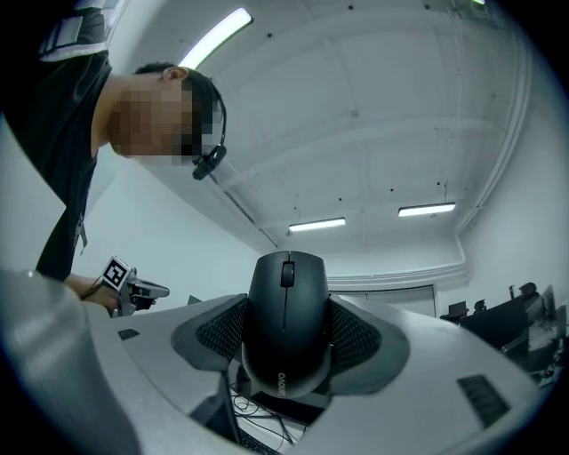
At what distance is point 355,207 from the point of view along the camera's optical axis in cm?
278.4

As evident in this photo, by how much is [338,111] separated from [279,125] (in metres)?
0.92

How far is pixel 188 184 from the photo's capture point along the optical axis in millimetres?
2269

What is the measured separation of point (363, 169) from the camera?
84.79 inches

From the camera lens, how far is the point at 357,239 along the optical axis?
11.719ft

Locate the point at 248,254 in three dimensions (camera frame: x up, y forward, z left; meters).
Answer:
(-0.697, 3.410, 1.025)

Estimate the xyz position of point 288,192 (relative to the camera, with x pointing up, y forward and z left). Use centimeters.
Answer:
(80.3, 296.4, -1.9)

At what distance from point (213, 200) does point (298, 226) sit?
2.00 metres

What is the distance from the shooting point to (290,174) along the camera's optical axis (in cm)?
257.4

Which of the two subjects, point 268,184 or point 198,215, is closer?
point 198,215

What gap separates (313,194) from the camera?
9.435ft

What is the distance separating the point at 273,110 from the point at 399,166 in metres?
2.35

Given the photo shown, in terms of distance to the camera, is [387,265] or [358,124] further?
[387,265]

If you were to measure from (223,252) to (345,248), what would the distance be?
3163 millimetres

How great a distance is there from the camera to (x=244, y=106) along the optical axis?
161.7 cm

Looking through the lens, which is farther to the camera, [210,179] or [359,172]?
[210,179]

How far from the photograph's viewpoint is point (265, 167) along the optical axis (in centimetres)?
238.2
